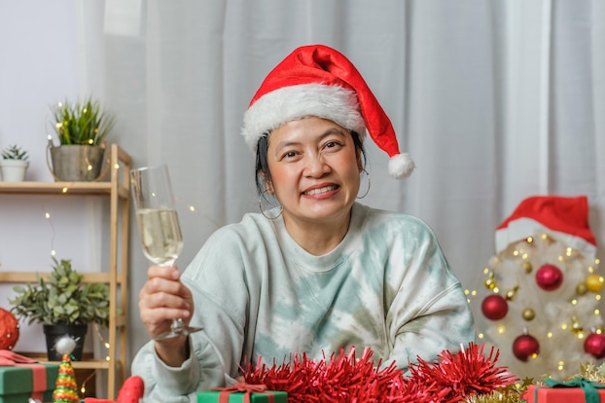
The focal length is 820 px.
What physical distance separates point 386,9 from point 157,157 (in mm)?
898

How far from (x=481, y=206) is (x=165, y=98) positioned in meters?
1.09

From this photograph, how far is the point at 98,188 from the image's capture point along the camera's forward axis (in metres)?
2.49

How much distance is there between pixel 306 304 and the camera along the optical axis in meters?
1.61

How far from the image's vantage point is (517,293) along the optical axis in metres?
2.50

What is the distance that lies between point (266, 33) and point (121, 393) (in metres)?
1.93

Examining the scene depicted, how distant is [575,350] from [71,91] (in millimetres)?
1807

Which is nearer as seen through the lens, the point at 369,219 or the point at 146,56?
the point at 369,219

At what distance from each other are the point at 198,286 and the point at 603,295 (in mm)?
1722

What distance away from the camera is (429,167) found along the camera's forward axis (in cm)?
268

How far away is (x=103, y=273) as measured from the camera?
266 centimetres

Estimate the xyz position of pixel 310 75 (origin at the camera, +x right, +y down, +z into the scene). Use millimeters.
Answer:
(17, -259, 1694)

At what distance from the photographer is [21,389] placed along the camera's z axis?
0.92 m

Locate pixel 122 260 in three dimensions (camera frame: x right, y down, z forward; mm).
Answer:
(-582, 190, 2658)

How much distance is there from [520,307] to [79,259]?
1431 millimetres

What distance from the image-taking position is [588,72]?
9.29ft

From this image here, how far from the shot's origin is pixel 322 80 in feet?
5.49

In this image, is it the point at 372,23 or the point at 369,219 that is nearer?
the point at 369,219

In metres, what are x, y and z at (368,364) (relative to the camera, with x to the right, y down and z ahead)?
(0.09, 0.22, 1.13)

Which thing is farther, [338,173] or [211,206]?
[211,206]

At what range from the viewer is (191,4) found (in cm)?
263
